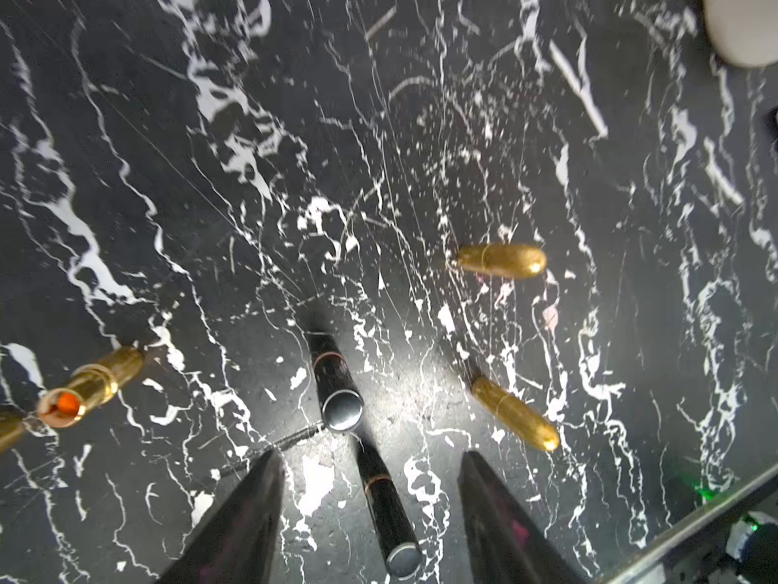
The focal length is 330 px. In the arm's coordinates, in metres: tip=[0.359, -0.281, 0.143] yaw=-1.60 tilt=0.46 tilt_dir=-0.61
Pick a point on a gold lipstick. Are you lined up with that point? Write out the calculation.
Gold lipstick: at (85, 387)
Going straight down, the gripper lands at: (346, 396)
Error right in the image ≈ -0.112 m
Error up in the image ≈ 0.004 m
Image right, in the arm's axes = (cos(yaw), sin(yaw)) = (cos(-1.60), sin(-1.60)) = (-0.029, -1.000)
Image up, in the arm's axes = (-sin(yaw), cos(yaw)) = (1.000, -0.029)
Move = error right * image right + error up * image up = -0.112 * (-0.029, -1.000) + 0.004 * (1.000, -0.029) = (0.007, 0.112) m
Goal = tip + move = (0.359, -0.281) + (0.007, 0.112) = (0.366, -0.169) m
Distance to move = sqrt(0.007^2 + 0.112^2) = 0.112 m
Lined up (within 0.02 m)? 0.112 >= 0.02, so no
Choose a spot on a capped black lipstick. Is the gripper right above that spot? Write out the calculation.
Capped black lipstick: at (389, 510)
Going straight down, the gripper lands at: (346, 396)
Error right in the image ≈ 0.028 m
Error up in the image ≈ -0.077 m
Image right, in the arm's axes = (cos(yaw), sin(yaw)) = (cos(-1.60), sin(-1.60)) = (-0.029, -1.000)
Image up, in the arm's axes = (-sin(yaw), cos(yaw)) = (1.000, -0.029)
Move = error right * image right + error up * image up = 0.028 * (-0.029, -1.000) + (-0.077) * (1.000, -0.029) = (-0.078, -0.026) m
Goal = tip + move = (0.359, -0.281) + (-0.078, -0.026) = (0.281, -0.307) m
Distance to move = sqrt((-0.078)^2 + (-0.026)^2) = 0.082 m
Lined up (within 0.02 m)? 0.082 >= 0.02, so no
